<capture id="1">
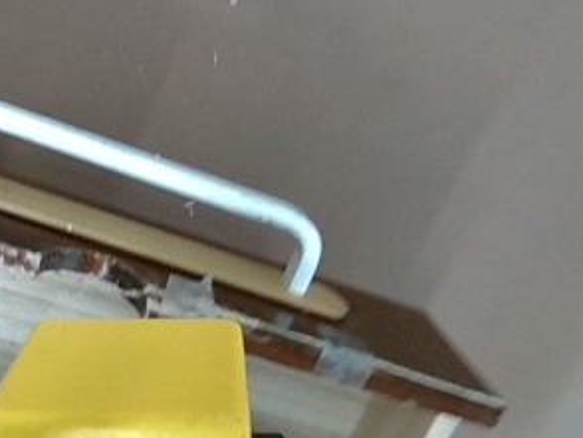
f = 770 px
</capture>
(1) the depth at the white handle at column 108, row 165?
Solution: 27.7 cm
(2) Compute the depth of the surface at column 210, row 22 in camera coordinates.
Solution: 41.0 cm
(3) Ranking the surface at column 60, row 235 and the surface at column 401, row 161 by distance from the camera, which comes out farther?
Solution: the surface at column 401, row 161
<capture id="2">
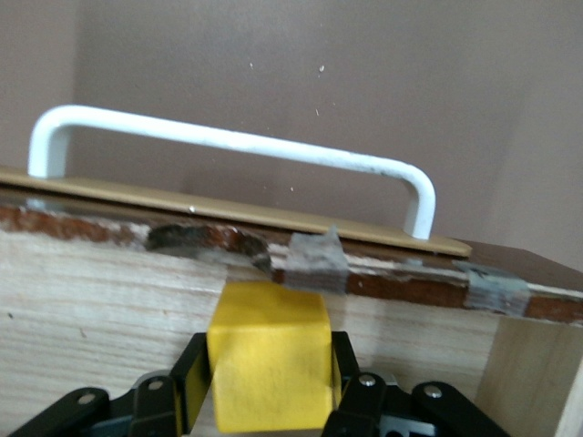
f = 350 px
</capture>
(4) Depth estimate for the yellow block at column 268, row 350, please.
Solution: 13.8 cm
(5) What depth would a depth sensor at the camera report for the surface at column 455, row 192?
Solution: 29.7 cm
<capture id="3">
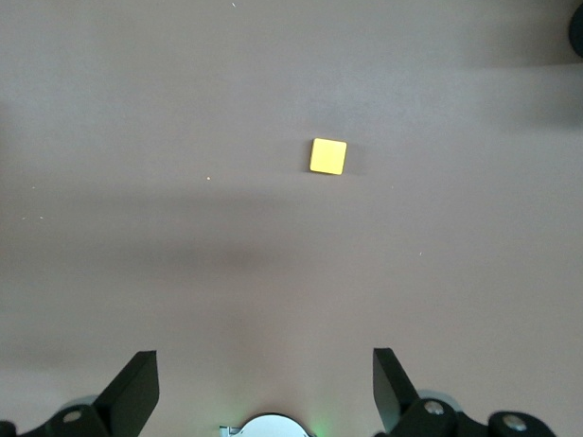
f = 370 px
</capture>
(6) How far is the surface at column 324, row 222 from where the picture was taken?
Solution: 63.5 cm
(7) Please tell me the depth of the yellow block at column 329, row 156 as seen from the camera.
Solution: 56.6 cm
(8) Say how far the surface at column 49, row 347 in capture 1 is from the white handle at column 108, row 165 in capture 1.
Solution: 12.5 cm
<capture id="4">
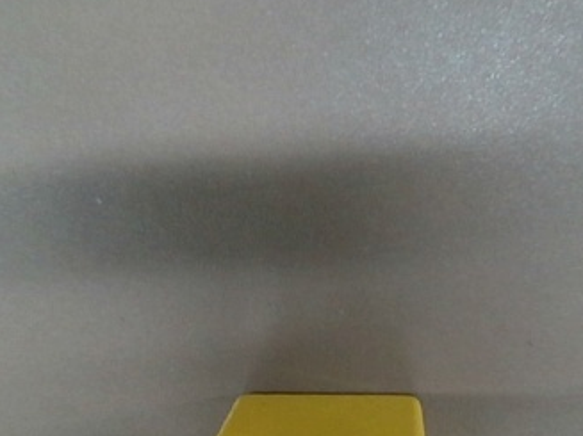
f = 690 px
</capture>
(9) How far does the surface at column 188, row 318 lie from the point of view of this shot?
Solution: 18.5 cm
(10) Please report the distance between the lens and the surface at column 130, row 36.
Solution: 17.9 cm
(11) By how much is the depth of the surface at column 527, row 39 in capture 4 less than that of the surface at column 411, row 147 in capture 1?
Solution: 29.8 cm
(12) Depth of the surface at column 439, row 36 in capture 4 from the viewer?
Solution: 16.8 cm
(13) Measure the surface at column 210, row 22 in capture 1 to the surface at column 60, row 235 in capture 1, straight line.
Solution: 18.3 cm
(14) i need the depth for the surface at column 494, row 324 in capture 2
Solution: 18.7 cm
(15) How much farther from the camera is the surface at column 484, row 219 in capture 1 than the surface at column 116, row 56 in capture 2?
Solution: 22.6 cm
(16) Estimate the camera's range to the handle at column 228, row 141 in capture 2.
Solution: 13.8 cm
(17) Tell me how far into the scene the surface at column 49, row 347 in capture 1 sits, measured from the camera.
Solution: 16.2 cm
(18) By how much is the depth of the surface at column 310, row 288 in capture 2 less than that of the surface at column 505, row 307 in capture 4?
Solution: 6.3 cm
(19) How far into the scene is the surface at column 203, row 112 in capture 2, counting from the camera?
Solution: 27.7 cm
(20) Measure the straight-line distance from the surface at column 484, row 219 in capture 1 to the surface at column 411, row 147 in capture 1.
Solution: 6.9 cm
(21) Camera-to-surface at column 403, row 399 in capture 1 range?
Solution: 28.9 cm
